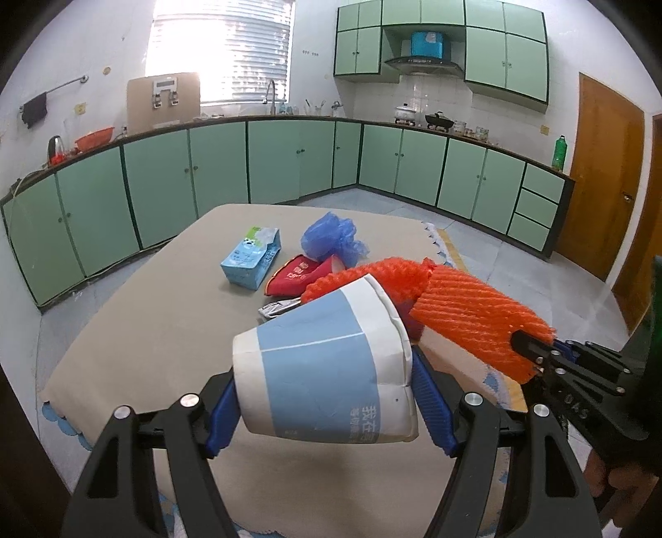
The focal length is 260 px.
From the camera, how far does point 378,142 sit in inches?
88.08

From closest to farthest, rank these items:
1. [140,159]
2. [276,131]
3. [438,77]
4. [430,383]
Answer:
[430,383], [140,159], [276,131], [438,77]

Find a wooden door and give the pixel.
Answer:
(600,173)

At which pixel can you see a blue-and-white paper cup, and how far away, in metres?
(323, 368), 0.093 metres

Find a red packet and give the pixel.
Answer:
(298, 275)

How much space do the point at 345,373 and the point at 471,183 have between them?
2.271 metres

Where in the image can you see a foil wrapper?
(277, 308)

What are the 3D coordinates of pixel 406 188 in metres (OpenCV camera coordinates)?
(0.734, -0.907, 2.269)

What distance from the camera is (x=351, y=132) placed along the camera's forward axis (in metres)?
2.195

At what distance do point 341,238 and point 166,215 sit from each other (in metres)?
1.492

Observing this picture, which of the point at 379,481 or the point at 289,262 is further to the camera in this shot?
the point at 289,262

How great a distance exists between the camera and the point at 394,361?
0.315ft

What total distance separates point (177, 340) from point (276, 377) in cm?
21.2

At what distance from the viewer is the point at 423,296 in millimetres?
205

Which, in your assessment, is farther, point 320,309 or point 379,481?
point 379,481

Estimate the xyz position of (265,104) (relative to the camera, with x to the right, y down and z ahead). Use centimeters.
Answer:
(-55.4, -148.2, 168.6)

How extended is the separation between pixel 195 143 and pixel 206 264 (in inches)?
53.80

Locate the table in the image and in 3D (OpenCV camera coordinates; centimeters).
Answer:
(145, 331), at (-22.2, 6.0, 23.9)

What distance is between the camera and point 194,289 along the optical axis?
309 mm

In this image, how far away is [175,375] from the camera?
20.1 centimetres

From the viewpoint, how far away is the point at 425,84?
198.8 centimetres

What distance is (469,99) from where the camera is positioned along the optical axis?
1785 millimetres

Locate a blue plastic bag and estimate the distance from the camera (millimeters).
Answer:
[331,237], 308 millimeters
